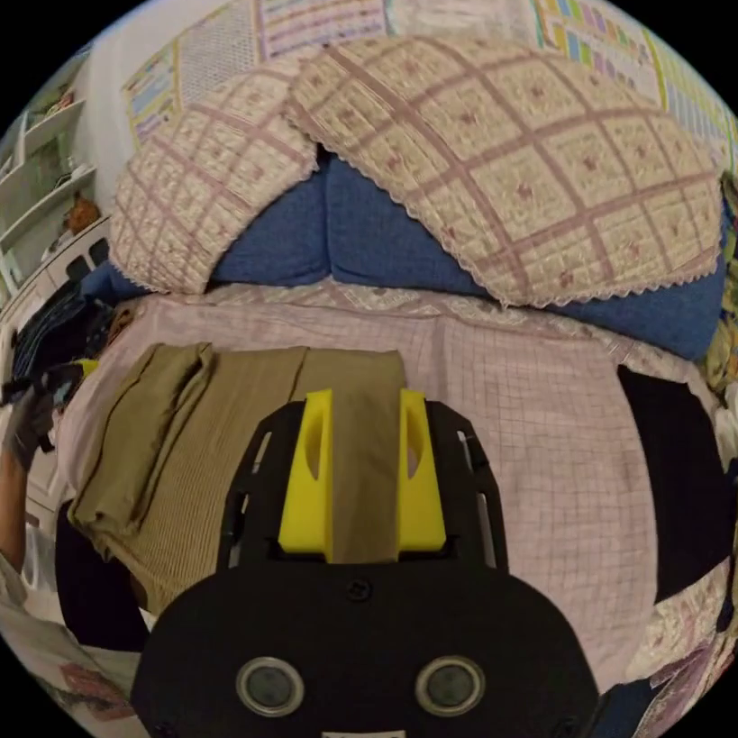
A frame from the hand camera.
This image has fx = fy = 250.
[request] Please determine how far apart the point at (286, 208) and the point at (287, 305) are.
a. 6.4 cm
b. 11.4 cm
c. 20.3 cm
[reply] c
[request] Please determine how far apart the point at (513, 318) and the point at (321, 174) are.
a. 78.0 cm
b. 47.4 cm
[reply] b
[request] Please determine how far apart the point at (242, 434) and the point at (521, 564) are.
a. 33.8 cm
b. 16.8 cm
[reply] a
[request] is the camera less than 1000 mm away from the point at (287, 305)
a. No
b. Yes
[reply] b
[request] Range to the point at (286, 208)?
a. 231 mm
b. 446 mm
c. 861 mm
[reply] b
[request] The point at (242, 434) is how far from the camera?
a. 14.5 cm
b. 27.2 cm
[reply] b
